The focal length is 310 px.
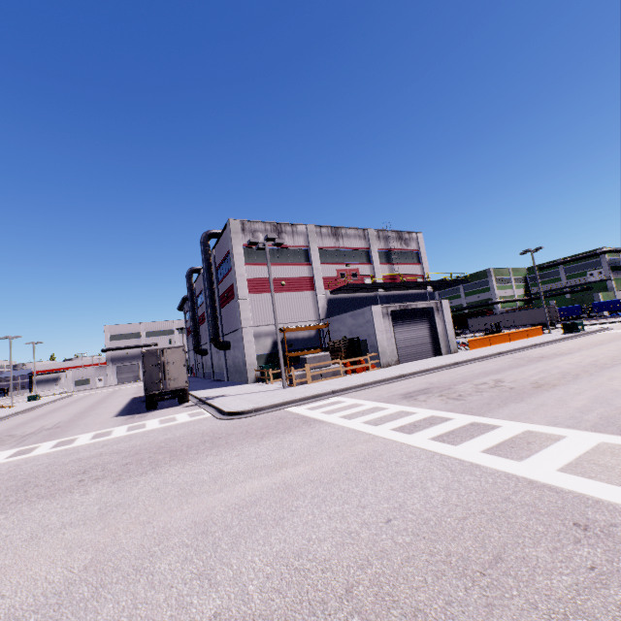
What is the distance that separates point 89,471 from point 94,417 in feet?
48.4

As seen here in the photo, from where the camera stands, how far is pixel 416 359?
26.0 metres

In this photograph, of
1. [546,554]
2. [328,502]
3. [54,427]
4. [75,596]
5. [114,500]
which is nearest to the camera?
[546,554]

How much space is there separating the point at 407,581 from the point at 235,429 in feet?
30.8

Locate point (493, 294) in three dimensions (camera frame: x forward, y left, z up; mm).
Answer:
(74812, -44069, 3858)

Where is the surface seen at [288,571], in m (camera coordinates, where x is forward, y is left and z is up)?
(3.84, 0.27, -3.23)

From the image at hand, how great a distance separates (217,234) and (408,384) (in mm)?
25562

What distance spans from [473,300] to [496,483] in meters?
84.1

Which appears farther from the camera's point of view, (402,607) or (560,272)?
(560,272)

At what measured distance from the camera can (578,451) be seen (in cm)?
593

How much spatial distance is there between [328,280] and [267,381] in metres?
12.9

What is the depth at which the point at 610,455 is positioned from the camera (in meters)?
5.60

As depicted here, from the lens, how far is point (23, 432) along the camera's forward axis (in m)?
19.1

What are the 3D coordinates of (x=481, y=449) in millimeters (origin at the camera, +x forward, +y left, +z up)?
(6672, -3680, -2992)

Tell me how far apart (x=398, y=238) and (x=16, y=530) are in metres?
38.6

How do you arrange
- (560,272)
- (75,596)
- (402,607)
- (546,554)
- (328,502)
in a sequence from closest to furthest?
(402,607)
(546,554)
(75,596)
(328,502)
(560,272)

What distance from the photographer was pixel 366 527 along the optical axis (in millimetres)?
4516

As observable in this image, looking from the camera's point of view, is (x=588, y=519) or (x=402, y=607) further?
(x=588, y=519)

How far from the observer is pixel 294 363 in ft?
96.2

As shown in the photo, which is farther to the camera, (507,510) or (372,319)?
(372,319)

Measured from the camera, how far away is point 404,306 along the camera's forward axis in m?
26.0

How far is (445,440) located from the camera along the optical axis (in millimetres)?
7547

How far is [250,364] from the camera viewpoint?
27.0 m
